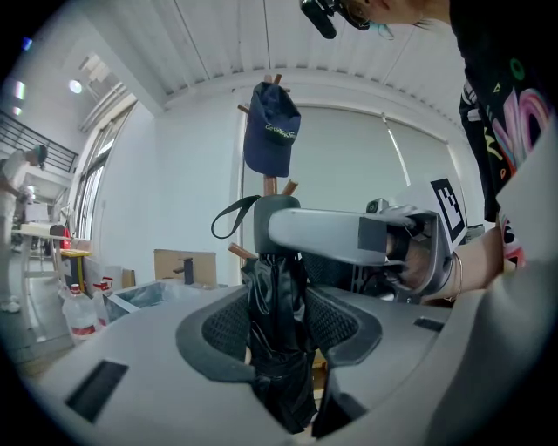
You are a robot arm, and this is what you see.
[request] Where along the depth axis is the surface at (340, 162), counting from the camera (meters)? No need to be exact.
[reply] 1.15m.
[request] Point to a peg, then give the depth in meters.
[reply] (239, 250), 0.25m
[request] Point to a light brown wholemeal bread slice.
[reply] The camera can't see the light brown wholemeal bread slice from here.
